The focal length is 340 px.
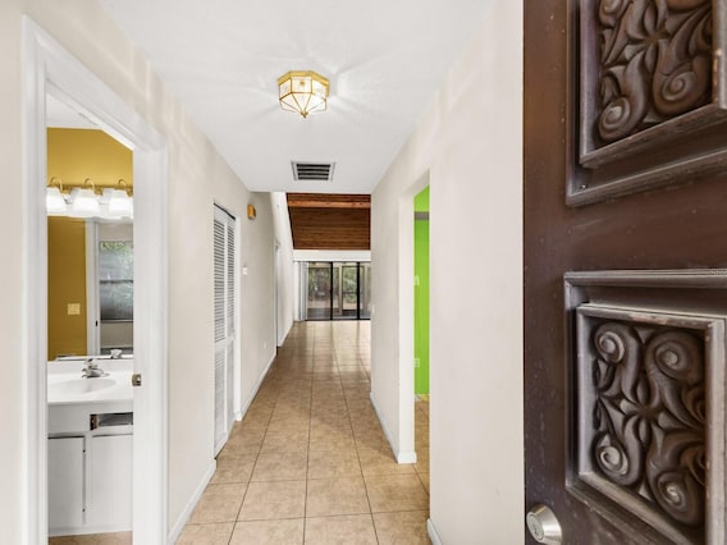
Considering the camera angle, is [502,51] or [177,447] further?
[177,447]

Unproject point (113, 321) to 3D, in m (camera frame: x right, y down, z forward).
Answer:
(-1.85, 0.36, 2.45)

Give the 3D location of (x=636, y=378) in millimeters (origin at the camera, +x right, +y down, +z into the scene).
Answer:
(384, 149, 500)

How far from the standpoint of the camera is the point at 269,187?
3.77m

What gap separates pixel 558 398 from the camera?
61 cm

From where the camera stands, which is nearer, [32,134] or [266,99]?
[32,134]

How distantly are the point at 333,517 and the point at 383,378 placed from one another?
1.39 metres

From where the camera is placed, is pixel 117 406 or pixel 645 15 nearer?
pixel 645 15

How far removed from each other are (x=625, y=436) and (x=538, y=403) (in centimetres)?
16

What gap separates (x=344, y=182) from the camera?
3528mm

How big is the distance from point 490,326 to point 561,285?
70 cm

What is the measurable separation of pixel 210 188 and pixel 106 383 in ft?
4.82

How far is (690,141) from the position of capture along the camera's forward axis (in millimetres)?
415

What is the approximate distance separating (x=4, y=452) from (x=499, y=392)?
1.43 m

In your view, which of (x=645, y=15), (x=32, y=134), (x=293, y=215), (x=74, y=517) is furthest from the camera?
(x=293, y=215)

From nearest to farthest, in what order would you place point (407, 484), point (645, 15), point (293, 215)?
point (645, 15)
point (407, 484)
point (293, 215)

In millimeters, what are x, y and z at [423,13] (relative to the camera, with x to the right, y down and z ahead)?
(215, -952, 1267)

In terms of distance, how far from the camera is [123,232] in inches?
97.5

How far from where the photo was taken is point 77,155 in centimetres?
238

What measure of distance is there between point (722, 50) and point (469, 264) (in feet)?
3.60

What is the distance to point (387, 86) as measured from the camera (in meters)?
1.75

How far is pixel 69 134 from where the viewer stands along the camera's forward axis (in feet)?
7.63

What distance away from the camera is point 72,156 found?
2370 mm
